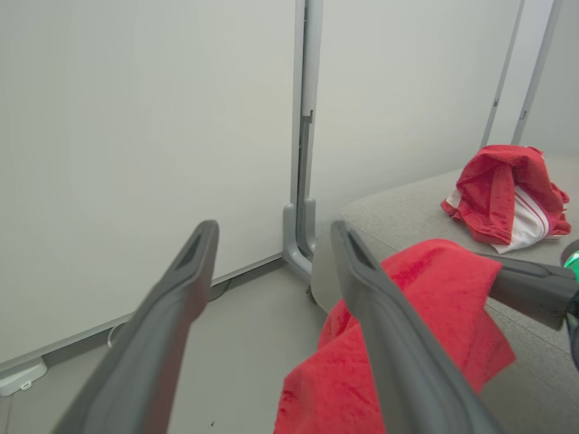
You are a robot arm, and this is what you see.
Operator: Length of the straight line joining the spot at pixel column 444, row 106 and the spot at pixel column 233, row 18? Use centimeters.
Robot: 87.9
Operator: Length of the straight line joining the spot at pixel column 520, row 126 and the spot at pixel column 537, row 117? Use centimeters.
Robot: 6.5
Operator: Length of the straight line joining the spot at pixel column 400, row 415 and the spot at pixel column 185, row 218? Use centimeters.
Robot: 67.8
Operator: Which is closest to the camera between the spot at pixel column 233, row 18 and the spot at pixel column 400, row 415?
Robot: spot at pixel column 400, row 415
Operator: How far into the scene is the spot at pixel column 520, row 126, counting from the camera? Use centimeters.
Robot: 125.4
